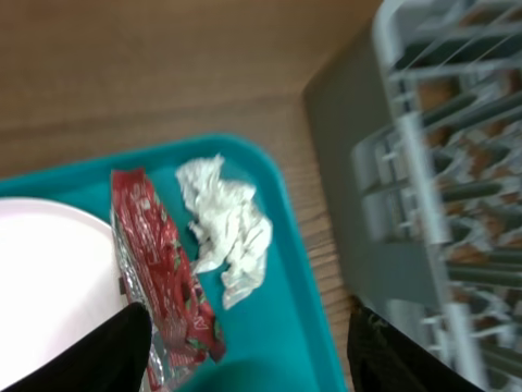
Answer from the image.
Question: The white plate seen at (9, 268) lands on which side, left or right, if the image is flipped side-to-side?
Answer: Right.

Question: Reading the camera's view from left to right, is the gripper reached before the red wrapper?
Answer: No.

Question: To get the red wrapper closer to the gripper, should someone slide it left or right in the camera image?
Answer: Right.

